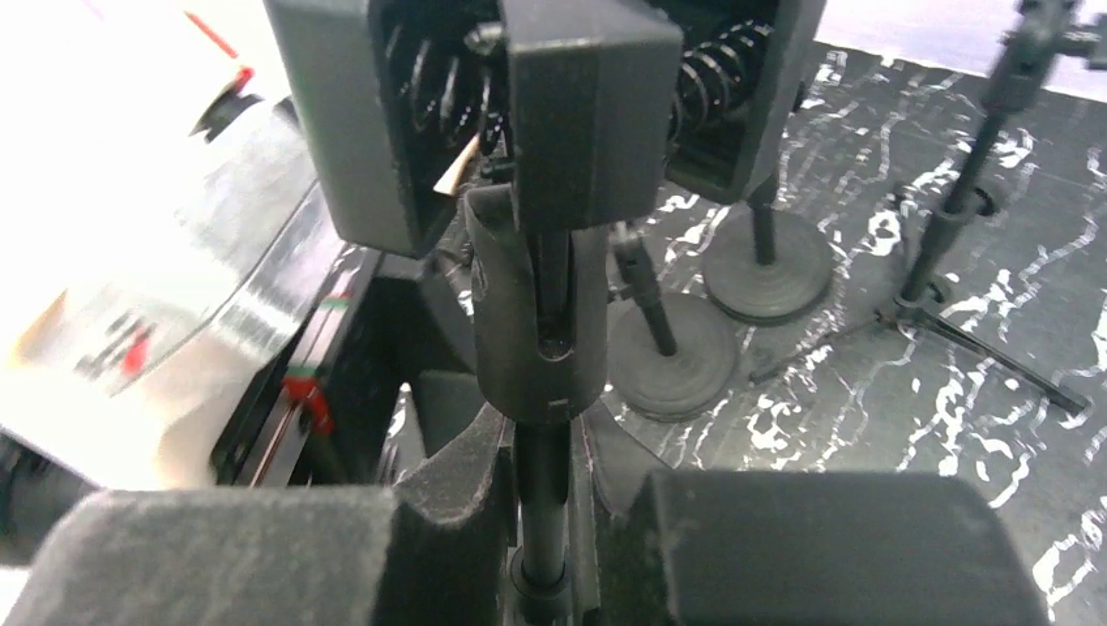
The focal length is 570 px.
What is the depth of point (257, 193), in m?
0.094
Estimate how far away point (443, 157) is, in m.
0.075
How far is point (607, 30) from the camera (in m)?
0.058
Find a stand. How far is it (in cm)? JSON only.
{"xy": [770, 261], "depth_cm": 47.6}
